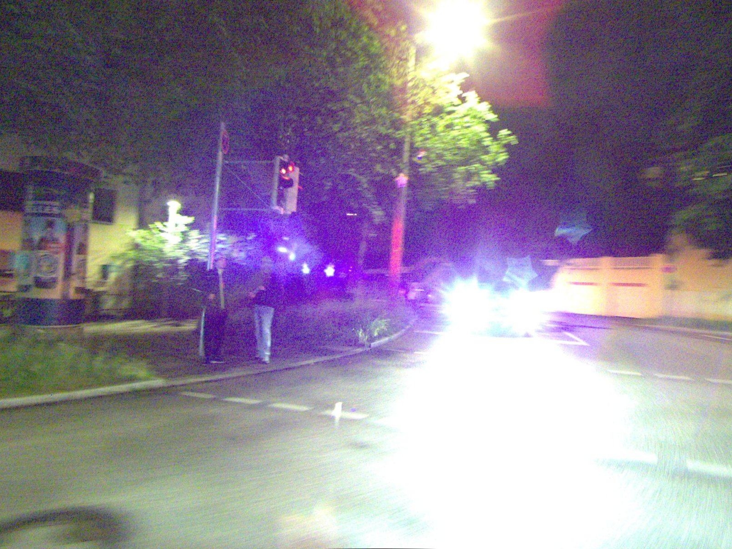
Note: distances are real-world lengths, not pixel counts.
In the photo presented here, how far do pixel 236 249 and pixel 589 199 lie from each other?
87.5 ft

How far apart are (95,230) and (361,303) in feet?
32.4

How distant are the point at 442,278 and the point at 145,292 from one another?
1143 inches

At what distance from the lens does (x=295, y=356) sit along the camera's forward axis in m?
8.22

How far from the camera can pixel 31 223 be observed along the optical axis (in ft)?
35.5

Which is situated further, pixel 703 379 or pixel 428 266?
pixel 428 266

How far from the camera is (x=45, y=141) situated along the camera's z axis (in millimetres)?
8351

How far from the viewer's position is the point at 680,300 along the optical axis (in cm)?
2505

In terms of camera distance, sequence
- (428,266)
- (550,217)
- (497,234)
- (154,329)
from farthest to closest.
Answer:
(428,266) → (497,234) → (550,217) → (154,329)

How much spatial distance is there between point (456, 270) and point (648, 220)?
1634cm

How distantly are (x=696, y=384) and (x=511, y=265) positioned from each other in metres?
29.5

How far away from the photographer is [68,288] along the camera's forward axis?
11.3 meters

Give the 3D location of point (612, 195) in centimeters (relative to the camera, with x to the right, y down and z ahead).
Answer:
(1722, -532, 3082)

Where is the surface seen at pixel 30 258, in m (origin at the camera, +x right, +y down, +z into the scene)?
(-7.83, -0.35, 10.84)

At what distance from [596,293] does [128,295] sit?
88.4ft

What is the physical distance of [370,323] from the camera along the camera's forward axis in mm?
10270

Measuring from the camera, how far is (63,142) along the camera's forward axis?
365 inches

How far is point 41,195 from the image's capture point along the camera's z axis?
35.7 ft

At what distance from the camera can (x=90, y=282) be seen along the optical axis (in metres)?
16.5

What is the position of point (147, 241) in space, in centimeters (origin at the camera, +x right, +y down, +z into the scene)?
(-916, -132, 1932)

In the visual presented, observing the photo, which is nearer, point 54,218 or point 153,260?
point 54,218

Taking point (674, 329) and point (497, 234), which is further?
point (497, 234)

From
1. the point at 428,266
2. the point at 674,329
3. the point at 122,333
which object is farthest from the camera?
the point at 428,266
